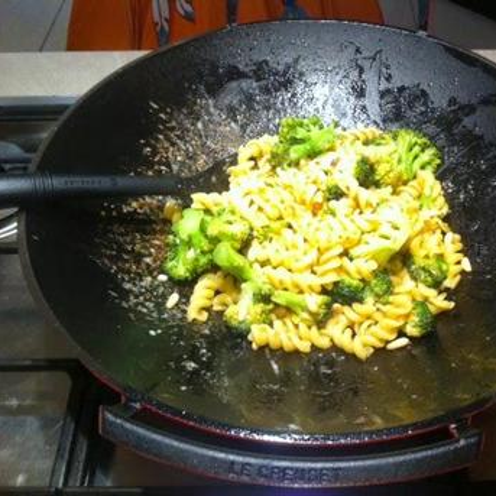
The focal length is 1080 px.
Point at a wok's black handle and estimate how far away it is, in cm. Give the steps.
Position in the image: (288, 466)
Edges: (103, 434), (470, 463)
Span in the image = sqrt((470 - 103)**2 + (463 - 434)**2) = 368 px
Actual span ~ 19.1 cm
Depth = focal length * actual span / span in the image = 1080 * 19.1 / 368 = 56.1 cm
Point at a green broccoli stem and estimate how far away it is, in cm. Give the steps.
Position in the image: (233, 262)
Edges: (216, 248), (252, 279)
Span in the image = sqrt((252 - 216)**2 + (279 - 248)**2) = 48 px
Actual span ~ 3.2 cm
Depth = focal length * actual span / span in the image = 1080 * 3.2 / 48 = 72.0 cm
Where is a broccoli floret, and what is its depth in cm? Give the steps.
Position in the image: (401, 158)
Edges: (356, 172), (434, 146)
Span in the image = sqrt((434 - 356)**2 + (172 - 146)**2) = 82 px
Actual span ~ 5.9 cm
Depth = focal length * actual span / span in the image = 1080 * 5.9 / 82 = 77.7 cm
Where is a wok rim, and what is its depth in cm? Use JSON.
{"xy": [362, 433], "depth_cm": 57.0}
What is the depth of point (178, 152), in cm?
77.9
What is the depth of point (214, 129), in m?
0.80
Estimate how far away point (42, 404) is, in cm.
66.9
